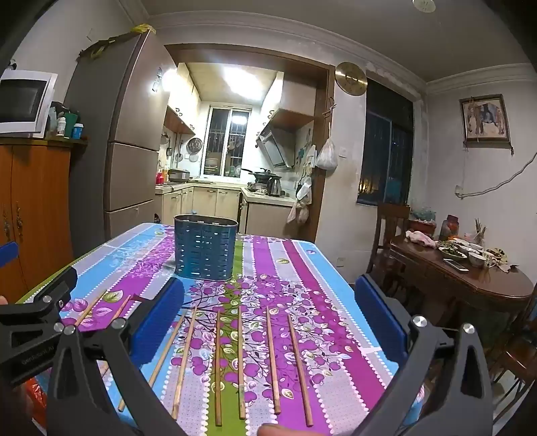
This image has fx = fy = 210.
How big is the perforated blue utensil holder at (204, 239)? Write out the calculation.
True size ≈ 15.7 cm
Opposite edges: (198, 279), (206, 216)
Apparent size = √((206 - 198)² + (279 - 216)²) = 64 px
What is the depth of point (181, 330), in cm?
28.7
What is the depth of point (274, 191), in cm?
226.1
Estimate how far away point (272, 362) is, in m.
0.253
